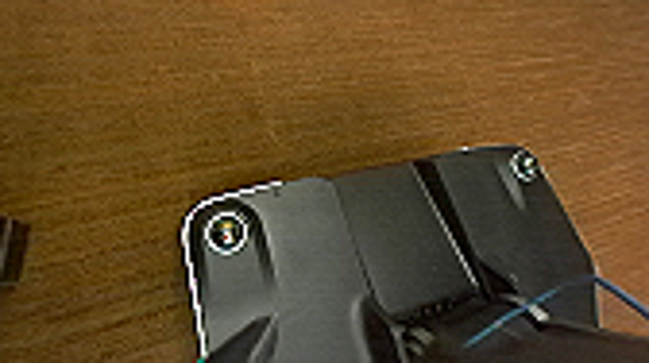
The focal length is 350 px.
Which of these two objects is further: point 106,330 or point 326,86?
point 326,86

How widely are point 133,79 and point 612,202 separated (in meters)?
1.310

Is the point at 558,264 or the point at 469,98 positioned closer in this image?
the point at 558,264

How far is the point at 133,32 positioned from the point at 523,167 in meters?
0.909

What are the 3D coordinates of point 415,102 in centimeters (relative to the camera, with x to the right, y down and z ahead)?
(22.1, -19.4, 85.3)

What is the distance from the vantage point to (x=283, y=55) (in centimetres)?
90.6

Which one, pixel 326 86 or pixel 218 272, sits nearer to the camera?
pixel 218 272

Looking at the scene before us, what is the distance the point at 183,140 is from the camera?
28.22 inches

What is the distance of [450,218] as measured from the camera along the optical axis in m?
0.589

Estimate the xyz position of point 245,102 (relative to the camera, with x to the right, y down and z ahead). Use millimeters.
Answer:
(-183, -186, 815)

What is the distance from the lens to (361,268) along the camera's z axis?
498 mm

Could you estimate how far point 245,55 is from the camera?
88.8 centimetres

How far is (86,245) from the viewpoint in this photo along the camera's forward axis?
693 mm

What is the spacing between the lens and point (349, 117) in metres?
0.785

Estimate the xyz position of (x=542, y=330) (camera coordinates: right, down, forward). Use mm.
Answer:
(258, 175, 415)

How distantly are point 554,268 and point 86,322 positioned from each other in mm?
844

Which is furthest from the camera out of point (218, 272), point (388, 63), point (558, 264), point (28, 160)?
point (388, 63)

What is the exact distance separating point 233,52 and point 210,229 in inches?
22.91

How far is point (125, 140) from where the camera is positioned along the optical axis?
0.730 meters

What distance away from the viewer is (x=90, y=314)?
0.664 m

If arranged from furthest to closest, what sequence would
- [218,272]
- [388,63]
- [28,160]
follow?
[388,63] → [28,160] → [218,272]

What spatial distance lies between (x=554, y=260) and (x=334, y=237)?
0.392 meters

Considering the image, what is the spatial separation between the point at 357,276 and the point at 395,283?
0.078 m
